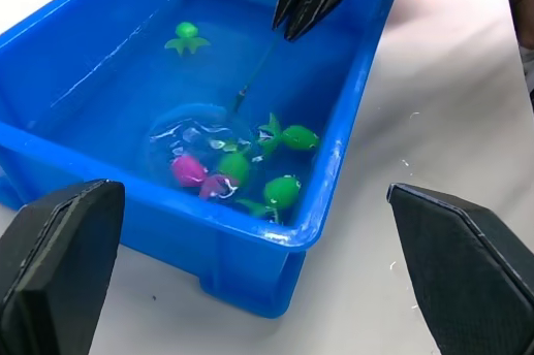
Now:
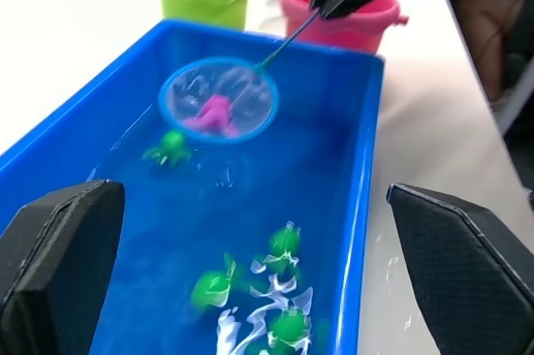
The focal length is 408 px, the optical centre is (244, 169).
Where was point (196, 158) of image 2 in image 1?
[211, 49]
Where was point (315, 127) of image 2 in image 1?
[330, 31]
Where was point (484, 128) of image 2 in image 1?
[503, 49]
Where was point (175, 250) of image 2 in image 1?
[184, 123]
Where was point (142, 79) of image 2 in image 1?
out of view
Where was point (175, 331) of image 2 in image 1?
[179, 186]
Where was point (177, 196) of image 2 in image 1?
[190, 80]
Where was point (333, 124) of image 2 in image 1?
[348, 29]
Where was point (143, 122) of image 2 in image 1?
[162, 13]
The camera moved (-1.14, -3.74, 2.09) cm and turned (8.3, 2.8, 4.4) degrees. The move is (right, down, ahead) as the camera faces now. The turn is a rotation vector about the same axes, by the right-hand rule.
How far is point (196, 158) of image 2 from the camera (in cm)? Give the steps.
In image 1: (211, 49)
Lens distortion: small
Corrected for the turn = (211, 49) rotated by (-8.3, -2.8, -4.4) degrees = (185, 114)
Disparity in y = 114 - 158 = -44 px
Pixels from centre = 114 - 169 = -55 px
Depth = (focal length · move down - pixels from centre · move ahead) / disparity = (408 · (-3.74) - (-55) · 2.09) / (-44) = (-1525.92 - (-114.95)) / (-44) = -1410.97 / (-44) = 32.1 cm
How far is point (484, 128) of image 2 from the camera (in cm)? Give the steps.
In image 1: (503, 49)
Lens distortion: too large to triangulate
Estimated depth ≈ 40.1 cm
